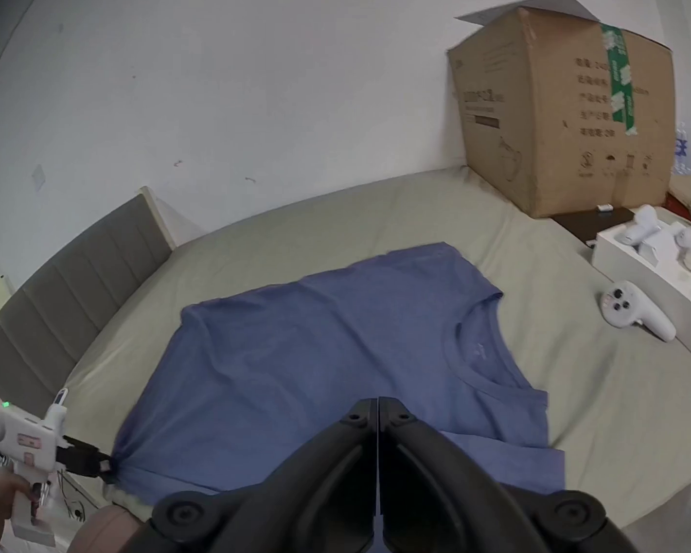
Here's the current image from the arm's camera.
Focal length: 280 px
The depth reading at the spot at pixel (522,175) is 56.3 cm.
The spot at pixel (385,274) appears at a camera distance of 51.4 cm.
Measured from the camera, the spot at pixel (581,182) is 46.9 cm away.
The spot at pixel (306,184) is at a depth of 117.0 cm.
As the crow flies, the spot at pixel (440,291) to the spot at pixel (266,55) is 112.3 cm.
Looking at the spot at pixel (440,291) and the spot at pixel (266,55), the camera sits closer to the spot at pixel (440,291).
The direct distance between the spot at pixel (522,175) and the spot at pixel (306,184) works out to 87.0 cm.
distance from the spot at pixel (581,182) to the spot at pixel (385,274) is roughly 53.1 cm
